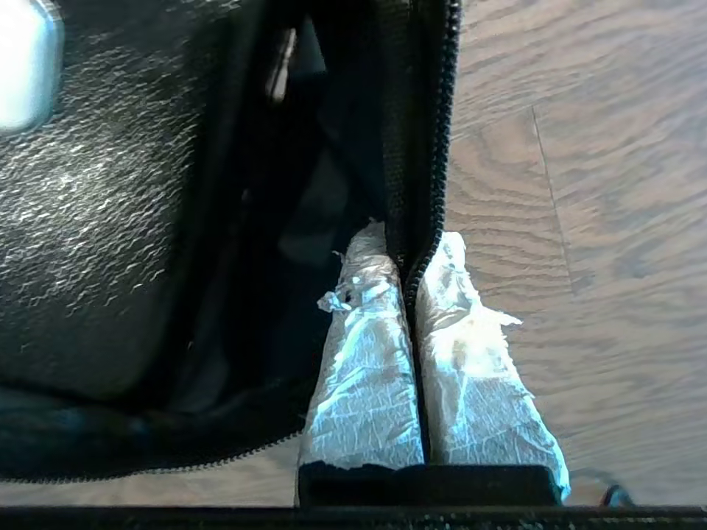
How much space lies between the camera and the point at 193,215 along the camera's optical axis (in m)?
0.235

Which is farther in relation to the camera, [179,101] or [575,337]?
[575,337]

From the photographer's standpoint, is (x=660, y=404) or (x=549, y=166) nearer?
(x=549, y=166)

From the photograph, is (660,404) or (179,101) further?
(660,404)

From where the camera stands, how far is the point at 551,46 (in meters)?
0.234

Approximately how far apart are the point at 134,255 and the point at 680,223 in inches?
12.54

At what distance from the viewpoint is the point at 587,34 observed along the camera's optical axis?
0.766 ft

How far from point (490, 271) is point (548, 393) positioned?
119 mm

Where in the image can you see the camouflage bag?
(422, 147)

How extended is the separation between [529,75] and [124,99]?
193mm

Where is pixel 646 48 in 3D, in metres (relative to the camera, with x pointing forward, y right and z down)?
(0.239, 0.150, -0.111)

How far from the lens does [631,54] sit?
240 mm

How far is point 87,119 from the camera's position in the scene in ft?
0.683

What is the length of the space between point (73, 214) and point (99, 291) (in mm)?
41

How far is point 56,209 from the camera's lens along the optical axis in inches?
8.95

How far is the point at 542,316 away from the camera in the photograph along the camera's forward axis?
308 millimetres

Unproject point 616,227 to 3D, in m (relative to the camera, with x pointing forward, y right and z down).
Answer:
(0.285, 0.160, -0.023)

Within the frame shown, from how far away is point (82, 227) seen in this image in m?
0.234
